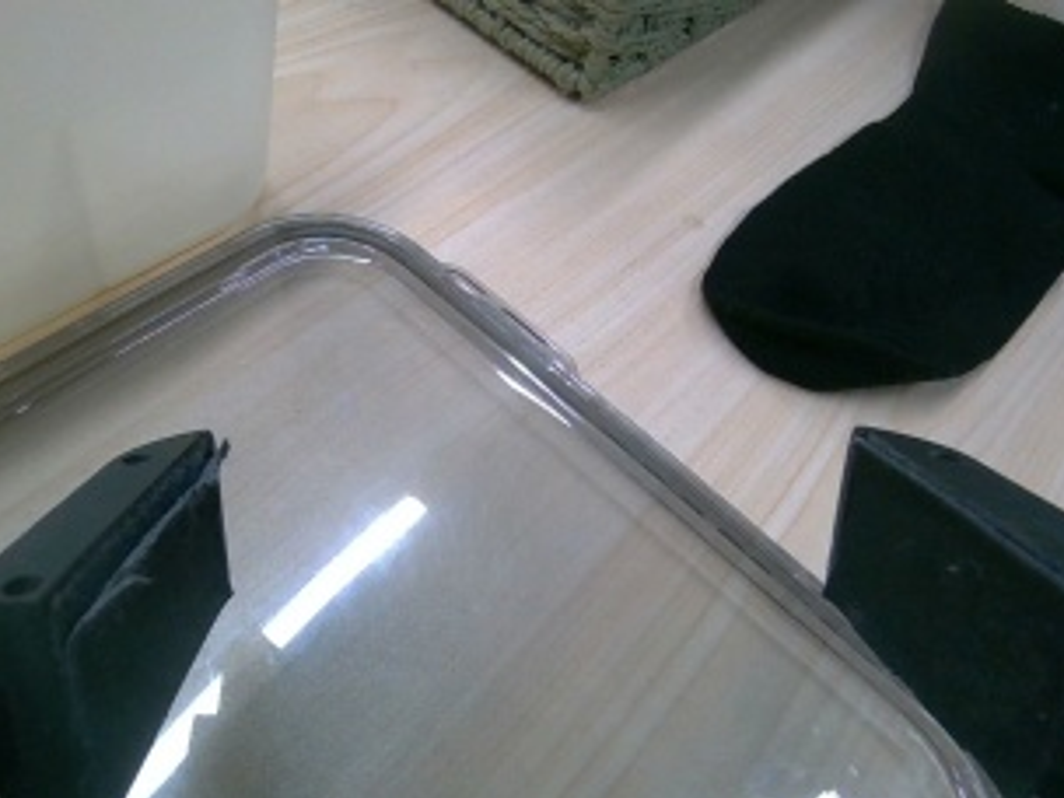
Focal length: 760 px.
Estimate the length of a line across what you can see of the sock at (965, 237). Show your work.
Real span ≈ 7.6 cm
Endpoints: (855, 136), (1035, 302)
Apparent span = √((1035 − 855)² + (302 − 136)²) = 245 px
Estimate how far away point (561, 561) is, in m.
0.153
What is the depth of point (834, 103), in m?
0.266
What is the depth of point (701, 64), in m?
0.263
